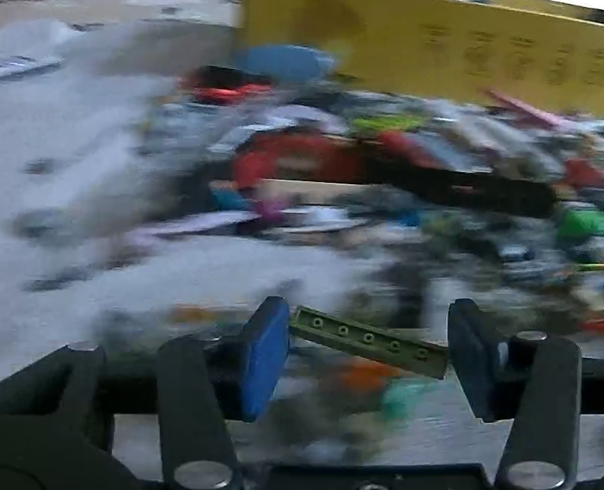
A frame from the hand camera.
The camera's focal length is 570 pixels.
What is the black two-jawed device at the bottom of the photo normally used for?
It is used for gripping and picking up objects.
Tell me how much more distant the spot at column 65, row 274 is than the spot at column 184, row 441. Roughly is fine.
135 millimeters
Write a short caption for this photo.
A gripper holds a thin olive-green piece with a row of round holes above a blurry pile of colourful small items.
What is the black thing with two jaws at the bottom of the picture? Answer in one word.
Gripper
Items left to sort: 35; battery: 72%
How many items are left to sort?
35 items
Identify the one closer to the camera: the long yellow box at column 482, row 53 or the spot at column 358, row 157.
the spot at column 358, row 157
